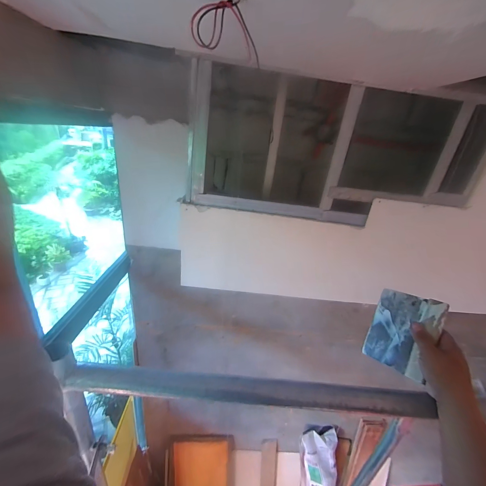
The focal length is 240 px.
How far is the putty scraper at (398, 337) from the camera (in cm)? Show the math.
Opposite edges: (432, 298), (407, 377)
Actual size ≈ 16.2 cm
Size in pixels = √((432 − 407)² + (377 − 298)²) = 83 px
Distance from the camera = focal length × actual size / size in pixels = 240 × 16.2 / 83 = 46.8 cm
